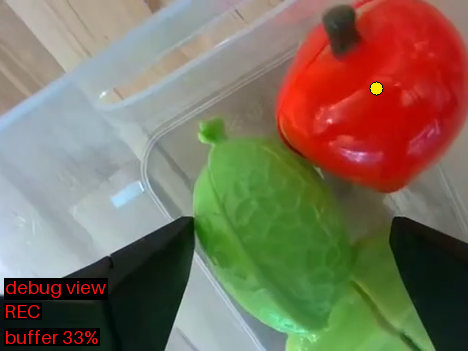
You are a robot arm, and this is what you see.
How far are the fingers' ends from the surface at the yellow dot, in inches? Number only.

2.1

